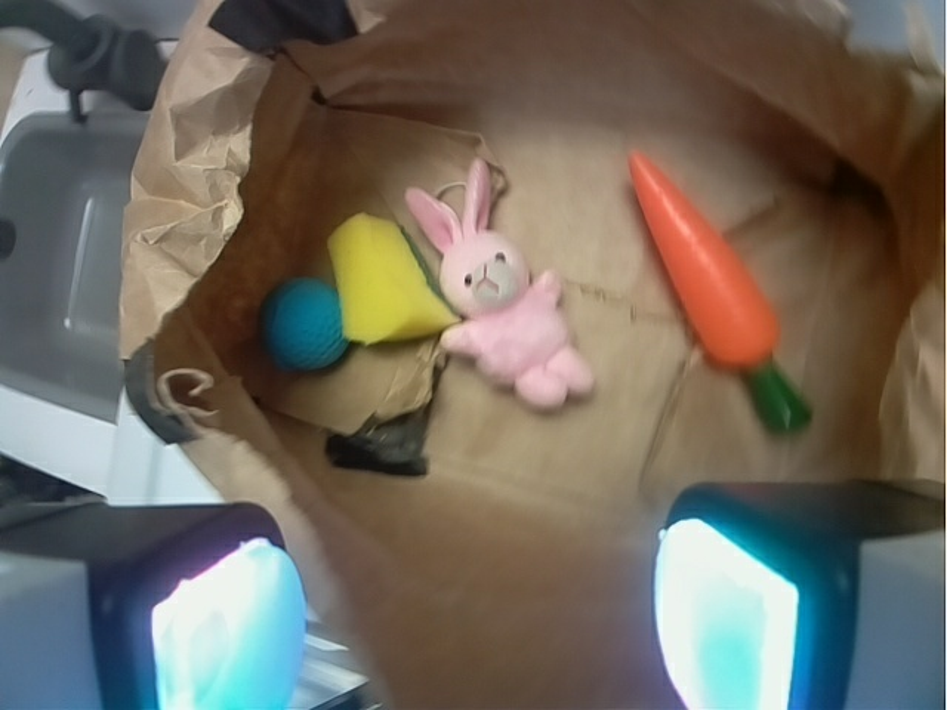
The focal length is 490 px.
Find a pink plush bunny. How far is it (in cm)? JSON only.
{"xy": [503, 303], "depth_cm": 19.5}
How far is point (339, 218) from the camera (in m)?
0.24
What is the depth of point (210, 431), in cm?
11.4
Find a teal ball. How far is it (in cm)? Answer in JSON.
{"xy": [307, 324], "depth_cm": 20.7}
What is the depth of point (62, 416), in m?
0.27
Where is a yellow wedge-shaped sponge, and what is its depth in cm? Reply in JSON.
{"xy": [382, 275], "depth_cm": 19.7}
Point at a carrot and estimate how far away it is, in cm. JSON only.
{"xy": [706, 266], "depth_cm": 19.2}
